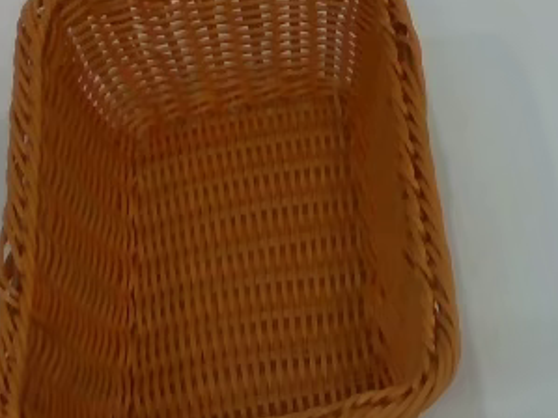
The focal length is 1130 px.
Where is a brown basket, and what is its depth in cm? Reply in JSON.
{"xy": [221, 267], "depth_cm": 57.2}
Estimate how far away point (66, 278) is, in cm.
53.2
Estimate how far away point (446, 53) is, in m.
0.62
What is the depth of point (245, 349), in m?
0.54
